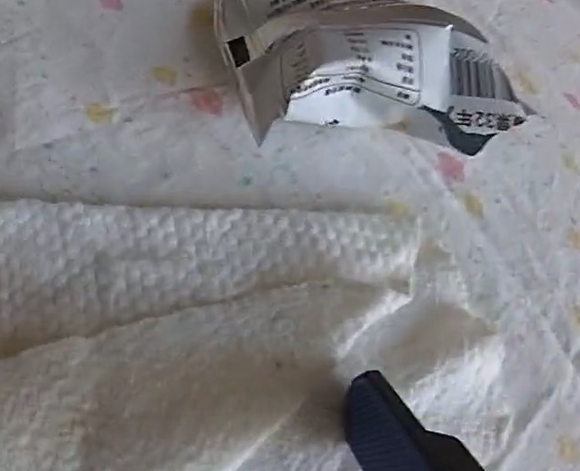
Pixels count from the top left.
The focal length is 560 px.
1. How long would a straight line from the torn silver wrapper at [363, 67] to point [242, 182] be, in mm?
43 mm
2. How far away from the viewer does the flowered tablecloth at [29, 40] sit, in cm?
14.6 cm
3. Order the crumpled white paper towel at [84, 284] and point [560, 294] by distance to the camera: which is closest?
the crumpled white paper towel at [84, 284]
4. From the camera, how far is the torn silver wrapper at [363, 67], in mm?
132 mm
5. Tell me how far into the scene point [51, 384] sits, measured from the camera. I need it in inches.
4.1 in
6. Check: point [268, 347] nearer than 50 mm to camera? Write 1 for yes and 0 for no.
0
